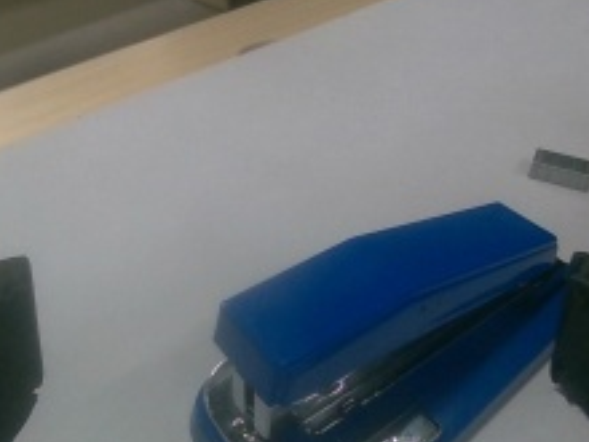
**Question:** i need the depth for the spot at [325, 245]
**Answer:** 22.8 cm

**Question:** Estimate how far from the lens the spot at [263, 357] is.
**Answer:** 11.9 cm

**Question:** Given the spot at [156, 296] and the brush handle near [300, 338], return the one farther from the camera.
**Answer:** I don't see the brush handle anywhere in the frame.

